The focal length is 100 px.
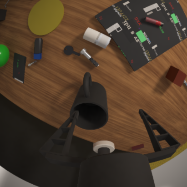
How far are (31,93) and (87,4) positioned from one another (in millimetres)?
286

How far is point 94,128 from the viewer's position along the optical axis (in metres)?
0.196

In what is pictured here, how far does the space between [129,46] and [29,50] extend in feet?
0.806

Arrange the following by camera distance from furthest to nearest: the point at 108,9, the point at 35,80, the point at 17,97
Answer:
the point at 17,97, the point at 35,80, the point at 108,9

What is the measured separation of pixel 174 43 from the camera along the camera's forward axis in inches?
6.22

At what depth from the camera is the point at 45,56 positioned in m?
0.212

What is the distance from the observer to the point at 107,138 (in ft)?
1.139

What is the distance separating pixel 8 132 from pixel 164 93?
2.368 ft

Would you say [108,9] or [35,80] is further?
[35,80]

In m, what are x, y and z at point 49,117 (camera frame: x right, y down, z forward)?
(-0.155, 0.085, 0.314)

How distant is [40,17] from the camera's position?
159 millimetres

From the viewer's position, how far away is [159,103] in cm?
25.5

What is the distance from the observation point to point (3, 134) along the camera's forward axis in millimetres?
337

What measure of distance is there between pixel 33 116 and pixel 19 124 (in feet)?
0.369

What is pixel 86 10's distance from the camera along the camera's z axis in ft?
0.510

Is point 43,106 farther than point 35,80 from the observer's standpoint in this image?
Yes

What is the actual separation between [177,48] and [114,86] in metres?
0.206

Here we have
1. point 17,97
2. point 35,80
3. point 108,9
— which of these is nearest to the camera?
point 108,9

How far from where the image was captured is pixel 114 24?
0.161 m

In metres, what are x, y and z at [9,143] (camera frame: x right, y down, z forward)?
(-0.439, 0.254, 0.324)

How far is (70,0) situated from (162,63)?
264 mm

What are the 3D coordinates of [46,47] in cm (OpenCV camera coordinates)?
(-11.4, -10.8, 20.1)

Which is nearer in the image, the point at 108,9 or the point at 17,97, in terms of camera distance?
the point at 108,9
